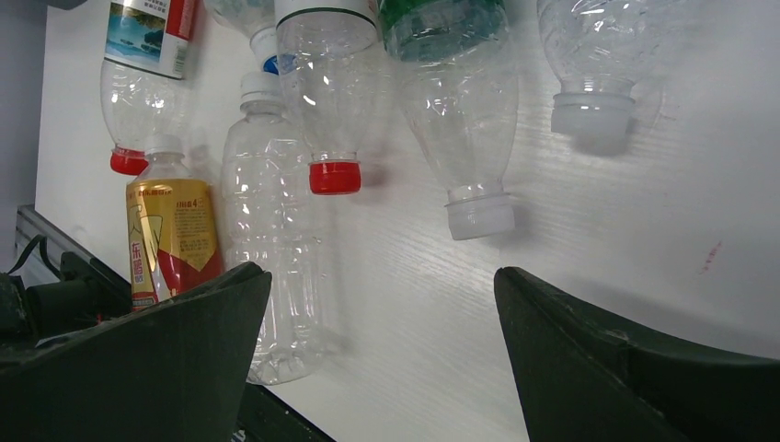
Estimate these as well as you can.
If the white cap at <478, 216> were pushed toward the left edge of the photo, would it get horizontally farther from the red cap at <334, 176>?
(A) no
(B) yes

A

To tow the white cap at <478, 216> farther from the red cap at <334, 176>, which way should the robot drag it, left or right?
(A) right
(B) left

A

